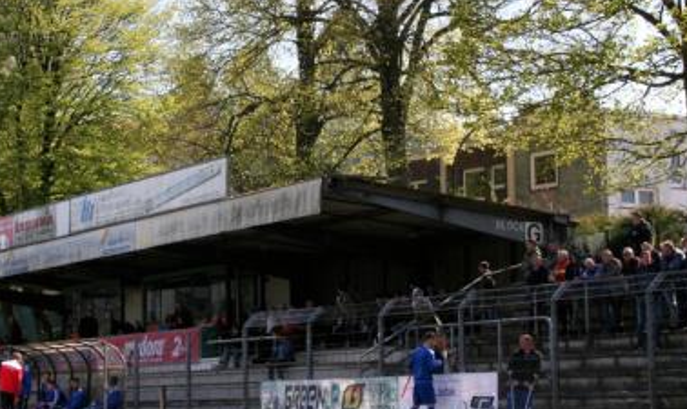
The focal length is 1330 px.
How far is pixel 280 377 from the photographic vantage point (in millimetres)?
27693

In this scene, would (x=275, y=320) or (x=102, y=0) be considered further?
(x=102, y=0)

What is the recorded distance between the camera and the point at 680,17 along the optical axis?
27.0 m

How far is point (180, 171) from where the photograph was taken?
32.2m

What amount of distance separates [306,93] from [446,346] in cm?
1445

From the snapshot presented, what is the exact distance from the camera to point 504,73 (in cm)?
2971

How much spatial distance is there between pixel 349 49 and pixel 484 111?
8869 millimetres

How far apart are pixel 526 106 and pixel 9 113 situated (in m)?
19.3

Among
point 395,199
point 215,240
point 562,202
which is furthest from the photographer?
point 562,202

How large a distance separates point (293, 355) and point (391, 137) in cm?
1041

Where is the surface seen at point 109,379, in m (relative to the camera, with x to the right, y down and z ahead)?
(-5.45, 4.08, 30.85)

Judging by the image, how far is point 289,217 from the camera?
28207 mm

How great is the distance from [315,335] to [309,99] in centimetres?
1074

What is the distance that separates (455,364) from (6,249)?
1783 cm

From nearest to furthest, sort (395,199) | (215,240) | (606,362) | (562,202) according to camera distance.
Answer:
1. (606,362)
2. (395,199)
3. (215,240)
4. (562,202)

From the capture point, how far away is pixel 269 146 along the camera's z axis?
126 ft

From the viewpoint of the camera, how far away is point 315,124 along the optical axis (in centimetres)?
3859

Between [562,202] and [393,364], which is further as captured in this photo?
[562,202]

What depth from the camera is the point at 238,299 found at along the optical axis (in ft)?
122

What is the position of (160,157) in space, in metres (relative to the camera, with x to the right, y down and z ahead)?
(-5.93, -1.54, 43.22)

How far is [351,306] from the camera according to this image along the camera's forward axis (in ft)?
91.5

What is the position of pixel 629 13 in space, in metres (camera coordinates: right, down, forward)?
(5.93, -3.96, 28.29)
